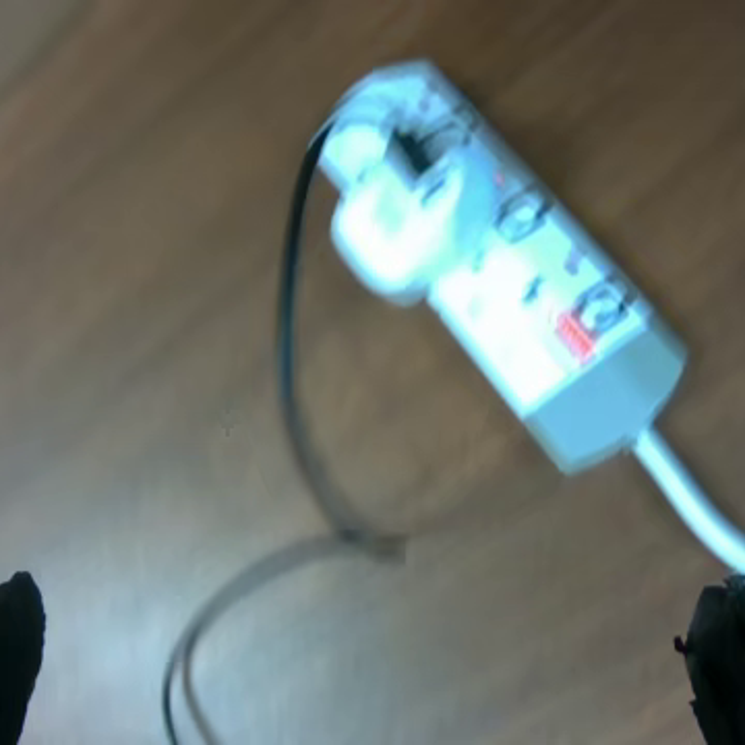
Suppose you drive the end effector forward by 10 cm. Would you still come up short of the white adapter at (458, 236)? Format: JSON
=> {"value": true}
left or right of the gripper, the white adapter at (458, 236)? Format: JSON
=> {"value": "right"}
